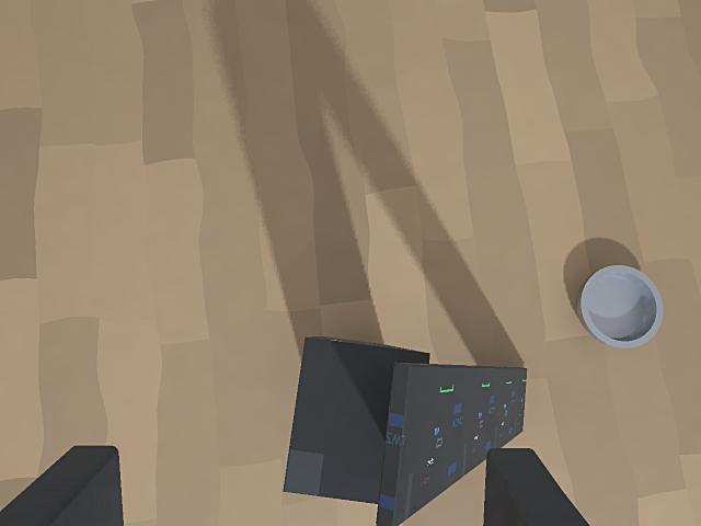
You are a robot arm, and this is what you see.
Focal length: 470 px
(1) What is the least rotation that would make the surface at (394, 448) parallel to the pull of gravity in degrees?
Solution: 63°
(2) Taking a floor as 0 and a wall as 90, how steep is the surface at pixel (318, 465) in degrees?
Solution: 0°
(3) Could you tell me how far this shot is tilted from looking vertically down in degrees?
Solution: 9°
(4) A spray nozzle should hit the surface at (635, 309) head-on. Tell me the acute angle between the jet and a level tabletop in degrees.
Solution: 90°
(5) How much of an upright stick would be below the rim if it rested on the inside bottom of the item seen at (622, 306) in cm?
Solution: 1.0 cm
